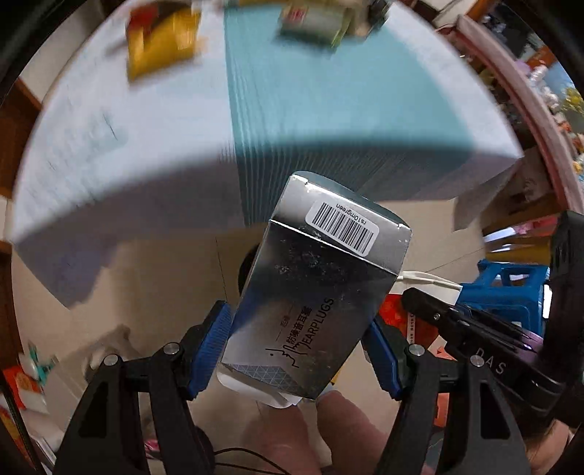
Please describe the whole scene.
A black gripper with two padded fingers is holding up a shiny box in front of a table covered with a pale cloth. A few small items sit near the far side of the table. Below the table are a light floor, a person's legs and some cables.
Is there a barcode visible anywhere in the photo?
Yes, there is a barcode on a white label.
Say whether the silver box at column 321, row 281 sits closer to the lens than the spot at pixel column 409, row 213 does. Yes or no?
yes
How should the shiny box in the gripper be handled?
Hold it by its sides with a light, even squeeze so that it doesn't get crushed or slip.
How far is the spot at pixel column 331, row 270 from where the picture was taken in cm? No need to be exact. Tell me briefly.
Around 9 centimetres.
